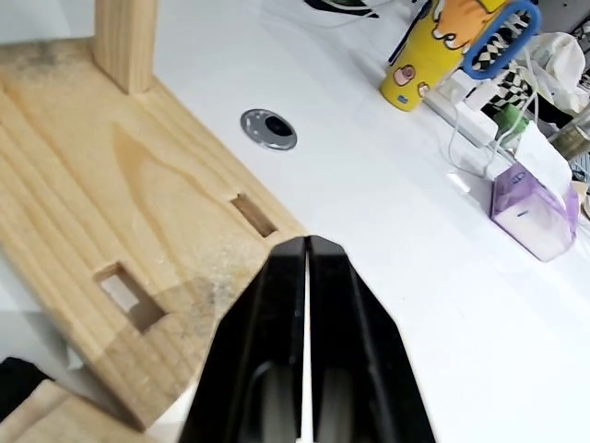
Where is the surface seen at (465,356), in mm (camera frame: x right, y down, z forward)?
(138, 103, 236)

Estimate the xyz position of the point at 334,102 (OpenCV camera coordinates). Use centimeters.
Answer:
(4.4, -17.1, 36.7)

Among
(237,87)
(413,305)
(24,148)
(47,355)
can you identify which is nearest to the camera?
(47,355)

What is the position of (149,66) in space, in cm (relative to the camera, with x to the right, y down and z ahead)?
(-10.0, -11.0, 18.5)

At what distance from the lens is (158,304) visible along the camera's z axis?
13.4 centimetres

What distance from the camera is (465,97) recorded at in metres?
0.481

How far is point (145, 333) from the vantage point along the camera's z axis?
0.413ft

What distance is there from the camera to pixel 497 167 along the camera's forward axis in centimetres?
50.7

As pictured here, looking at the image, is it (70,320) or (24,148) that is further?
(24,148)

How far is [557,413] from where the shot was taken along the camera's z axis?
251mm

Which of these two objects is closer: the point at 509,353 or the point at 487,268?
the point at 509,353

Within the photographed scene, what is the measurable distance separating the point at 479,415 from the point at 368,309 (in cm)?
22.2

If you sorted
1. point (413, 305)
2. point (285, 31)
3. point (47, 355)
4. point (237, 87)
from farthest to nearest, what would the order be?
point (285, 31)
point (237, 87)
point (413, 305)
point (47, 355)

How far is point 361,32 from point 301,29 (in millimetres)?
193

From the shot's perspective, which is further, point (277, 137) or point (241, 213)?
point (277, 137)

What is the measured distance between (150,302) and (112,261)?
1.05 inches

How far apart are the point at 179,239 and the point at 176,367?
65 millimetres

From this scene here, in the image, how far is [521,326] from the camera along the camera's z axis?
0.294m

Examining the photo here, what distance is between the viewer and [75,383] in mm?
115

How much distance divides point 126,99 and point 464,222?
1.221 ft

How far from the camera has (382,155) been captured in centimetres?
35.1

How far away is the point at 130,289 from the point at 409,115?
47.2 centimetres

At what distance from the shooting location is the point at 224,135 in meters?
0.246
